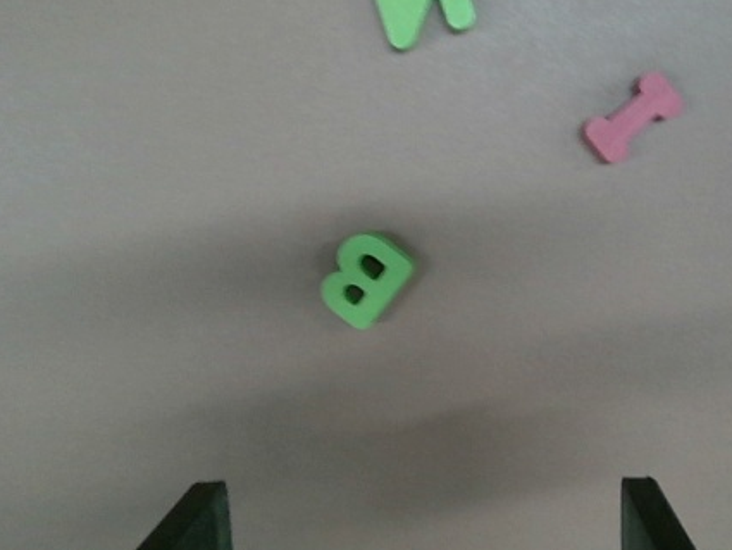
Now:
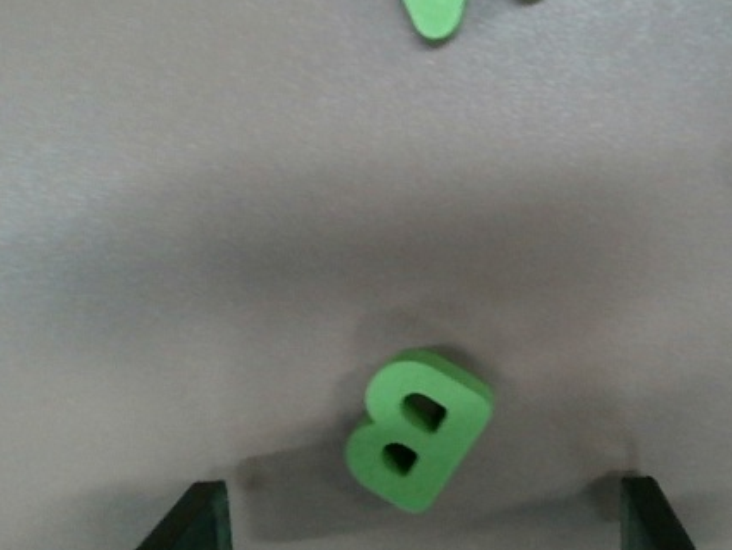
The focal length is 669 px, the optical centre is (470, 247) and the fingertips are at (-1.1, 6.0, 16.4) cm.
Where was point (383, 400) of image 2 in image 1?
[347, 256]
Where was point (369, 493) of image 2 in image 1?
[333, 315]
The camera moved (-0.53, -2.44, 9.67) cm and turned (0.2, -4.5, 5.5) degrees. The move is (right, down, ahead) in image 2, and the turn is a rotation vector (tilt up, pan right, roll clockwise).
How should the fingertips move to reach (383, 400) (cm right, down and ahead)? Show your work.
Same point in image 1: (347, 256)
Lens distortion: small
Without the rotation = (347, 256) rotated by (-0.2, 4.5, -5.5) degrees = (402, 267)
Shift in y = 267 - 400 = -133 px
Pixels from centre = 267 - 247 = 20 px
Depth = (focal length × move down - pixels from centre × move ahead) / shift = (669 × (-2.44) - 20 × 9.67) / (-133) = (-1632.36 - 193.4) / (-133) = -1825.76 / (-133) = 13.7 cm
Right of the camera = (x - centre x) × depth / focal length = (383 - 470) × 13.7 / 669 = -1.8 cm
Down from the camera = (y - centre y) × depth / focal length = (400 - 247) × 13.7 / 669 = 3.1 cm
From the fingertips = (right, down, depth) - fingertips = (-1.8, 3.1, 13.7) - (-1.1, 6.0, 16.4) = (-0.7, -2.9, -2.7) cm
If I closed now, would that point be between the fingertips? no
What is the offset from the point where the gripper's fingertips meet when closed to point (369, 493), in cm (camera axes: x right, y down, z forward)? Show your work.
Same point in image 1: (333, 315)
Lens distortion: small
Without the rotation = (333, 315) rotated by (-0.2, 4.5, -5.5) degrees = (394, 327)
Shift in y = 327 - 493 = -166 px
Pixels from centre = 327 - 247 = 80 px
Depth = (focal length × move down - pixels from centre × move ahead) / shift = (669 × (-2.44) - 80 × 9.67) / (-166) = (-1632.36 - 773.6) / (-166) = -2405.96 / (-166) = 14.5 cm
Right of the camera = (x - centre x) × depth / focal length = (369 - 470) × 14.5 / 669 = -2.2 cm
Down from the camera = (y - centre y) × depth / focal length = (493 - 247) × 14.5 / 669 = 5.3 cm
From the fingertips = (right, down, depth) - fingertips = (-2.2, 5.3, 14.5) - (-1.1, 6.0, 16.4) = (-1.1, -0.7, -1.9) cm
If I closed now, would that point be between the fingertips? yes
